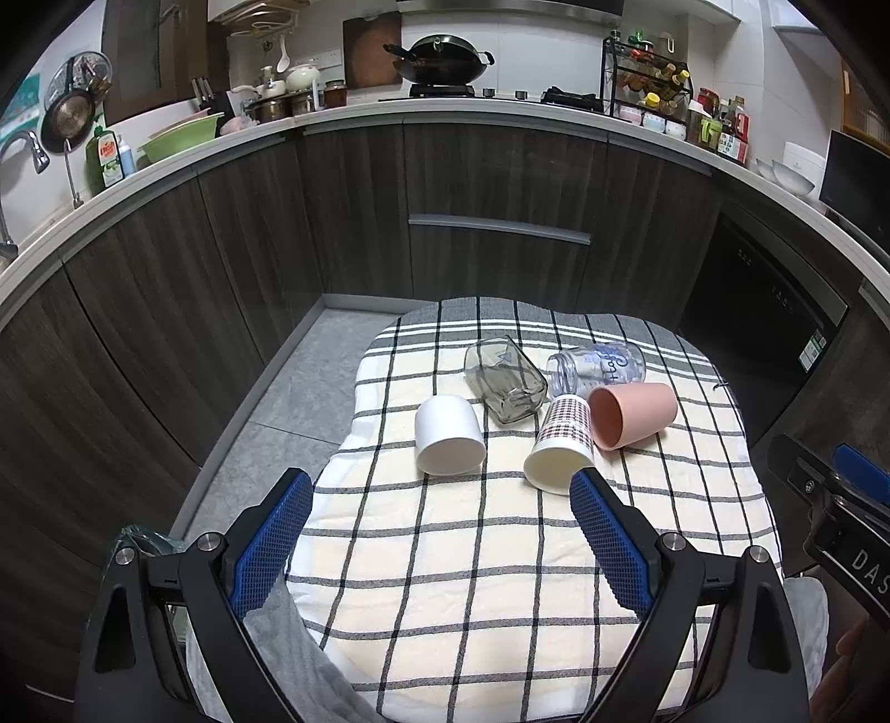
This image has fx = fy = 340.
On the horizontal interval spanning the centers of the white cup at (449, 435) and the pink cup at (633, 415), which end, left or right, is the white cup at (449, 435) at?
left
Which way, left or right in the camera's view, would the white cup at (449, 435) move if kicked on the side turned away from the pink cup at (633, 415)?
right
